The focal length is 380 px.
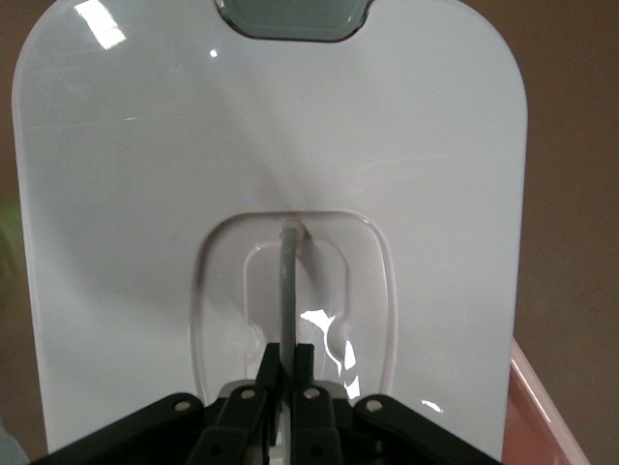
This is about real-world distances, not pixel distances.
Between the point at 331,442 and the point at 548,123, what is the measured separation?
41.3 cm

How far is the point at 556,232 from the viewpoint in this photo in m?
0.400

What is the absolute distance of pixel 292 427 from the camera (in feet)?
0.319

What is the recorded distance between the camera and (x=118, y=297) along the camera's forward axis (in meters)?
0.175

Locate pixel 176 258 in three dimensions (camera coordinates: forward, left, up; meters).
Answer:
(0.177, 0.064, -0.010)

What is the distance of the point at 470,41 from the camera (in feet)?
0.558

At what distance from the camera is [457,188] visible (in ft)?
0.602

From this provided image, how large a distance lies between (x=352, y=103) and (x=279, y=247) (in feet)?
0.252

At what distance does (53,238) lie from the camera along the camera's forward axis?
165mm

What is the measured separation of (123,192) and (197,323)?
0.071 meters

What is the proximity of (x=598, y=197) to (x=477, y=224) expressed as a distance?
11.72 inches

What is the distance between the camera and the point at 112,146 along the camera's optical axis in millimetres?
166

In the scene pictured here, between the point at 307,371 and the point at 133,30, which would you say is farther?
the point at 133,30

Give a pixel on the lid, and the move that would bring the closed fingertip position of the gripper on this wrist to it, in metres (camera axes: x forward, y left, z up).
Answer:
[146, 174], offset (0.006, 0.065, 0.090)

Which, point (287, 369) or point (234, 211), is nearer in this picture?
point (287, 369)

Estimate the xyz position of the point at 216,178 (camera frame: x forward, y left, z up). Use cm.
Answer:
(17.5, 4.5, 2.7)

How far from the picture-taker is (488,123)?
0.177 meters

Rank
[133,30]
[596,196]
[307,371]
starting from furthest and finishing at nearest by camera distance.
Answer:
[596,196] > [133,30] > [307,371]
